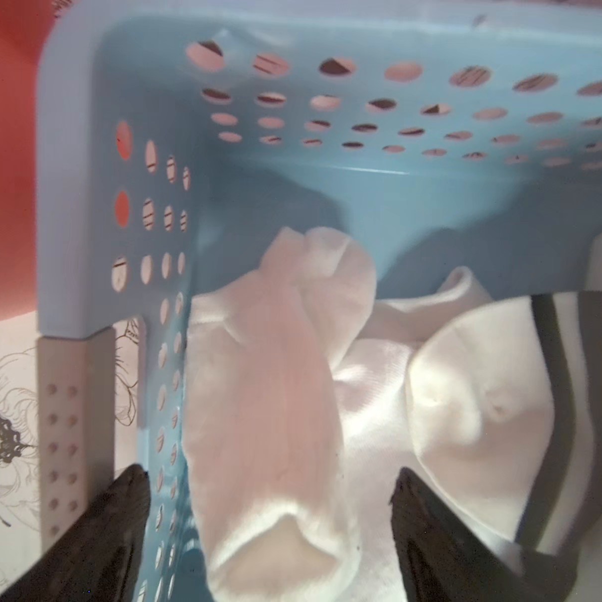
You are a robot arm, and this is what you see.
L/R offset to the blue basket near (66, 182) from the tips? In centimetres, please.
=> 4.0 centimetres to the left.
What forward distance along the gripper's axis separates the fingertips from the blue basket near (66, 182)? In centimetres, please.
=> About 0.6 centimetres.
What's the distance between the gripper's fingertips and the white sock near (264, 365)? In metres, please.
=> About 0.033 metres.
